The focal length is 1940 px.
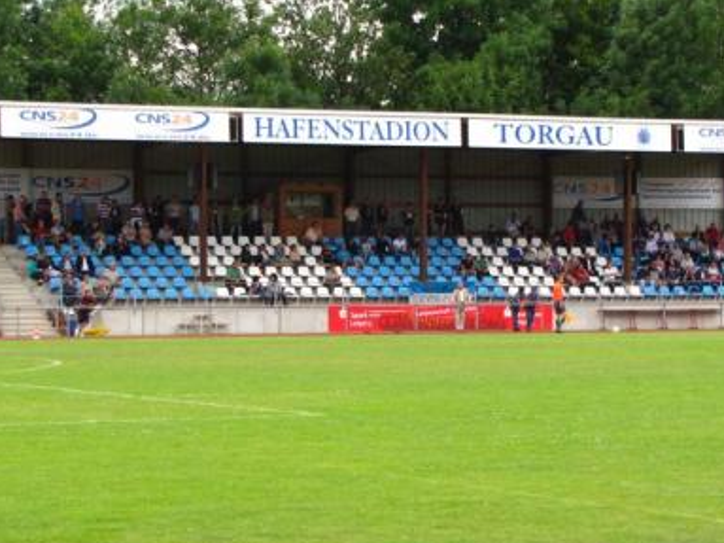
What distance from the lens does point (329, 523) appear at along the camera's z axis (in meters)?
12.9

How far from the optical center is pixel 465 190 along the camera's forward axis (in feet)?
234

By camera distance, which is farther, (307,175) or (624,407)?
(307,175)

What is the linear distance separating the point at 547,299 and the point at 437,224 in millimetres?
7795

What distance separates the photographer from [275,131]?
2395 inches

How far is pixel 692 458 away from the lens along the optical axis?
17086 millimetres

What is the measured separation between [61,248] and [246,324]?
7.04 metres

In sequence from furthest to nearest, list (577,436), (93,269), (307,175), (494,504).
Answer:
(307,175), (93,269), (577,436), (494,504)

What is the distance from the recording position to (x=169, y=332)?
5500cm

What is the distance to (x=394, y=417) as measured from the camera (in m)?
22.1

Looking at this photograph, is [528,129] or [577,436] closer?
[577,436]

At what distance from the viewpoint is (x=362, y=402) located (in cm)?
2455

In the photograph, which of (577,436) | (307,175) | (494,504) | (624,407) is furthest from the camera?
(307,175)

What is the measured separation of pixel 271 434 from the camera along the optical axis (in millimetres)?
19769

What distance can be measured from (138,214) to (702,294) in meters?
18.9

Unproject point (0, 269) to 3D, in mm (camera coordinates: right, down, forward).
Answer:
(-10898, -55, 58711)

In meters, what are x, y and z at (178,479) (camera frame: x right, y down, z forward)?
(-1.47, 1.66, 15.51)

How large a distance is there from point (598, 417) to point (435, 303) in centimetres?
3696

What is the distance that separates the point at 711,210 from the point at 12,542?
209 feet

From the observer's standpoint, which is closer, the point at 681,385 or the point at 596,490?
the point at 596,490

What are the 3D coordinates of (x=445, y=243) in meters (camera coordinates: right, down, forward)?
(2.90, -0.99, 67.41)

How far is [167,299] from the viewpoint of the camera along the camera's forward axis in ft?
186

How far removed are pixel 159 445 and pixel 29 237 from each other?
43113 mm
